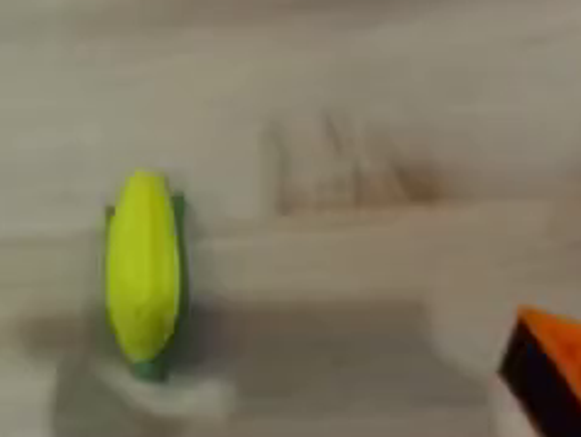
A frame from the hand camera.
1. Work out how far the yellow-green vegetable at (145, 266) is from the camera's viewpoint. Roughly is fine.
The estimated depth of the yellow-green vegetable at (145, 266) from the camera is 0.37 meters.
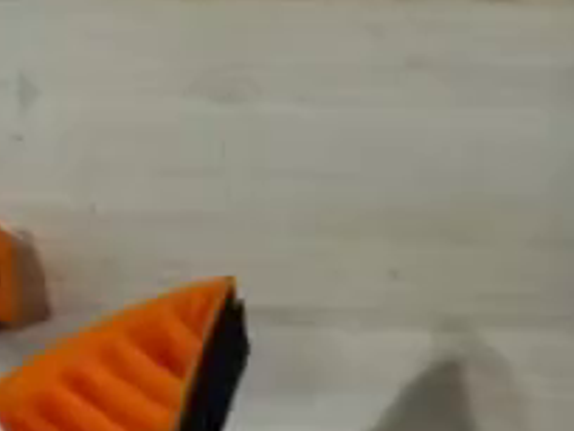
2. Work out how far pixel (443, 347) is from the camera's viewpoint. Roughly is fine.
The estimated depth of pixel (443, 347) from the camera is 0.39 meters.
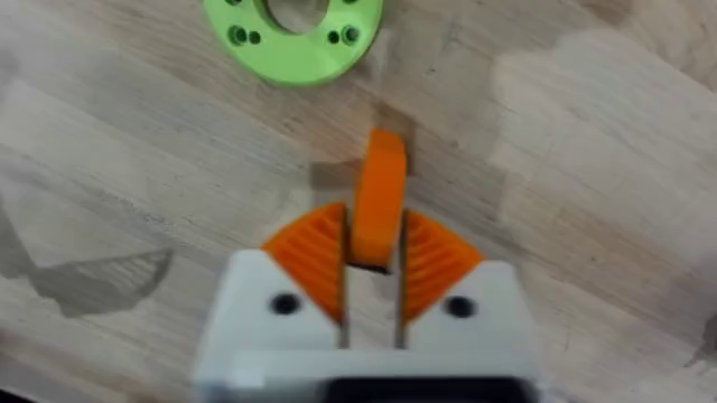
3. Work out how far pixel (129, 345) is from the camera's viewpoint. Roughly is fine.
The estimated depth of pixel (129, 345) from the camera is 0.31 meters.
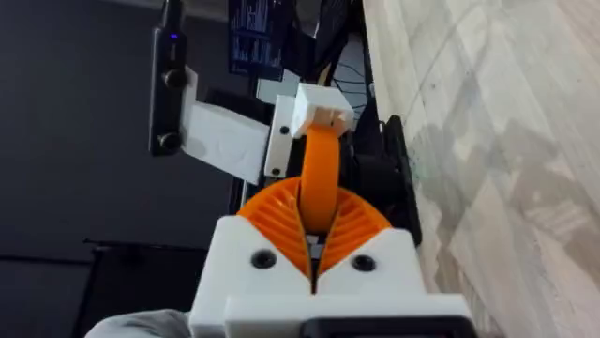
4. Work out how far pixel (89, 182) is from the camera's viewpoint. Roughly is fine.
The estimated depth of pixel (89, 182) from the camera is 2.05 meters.
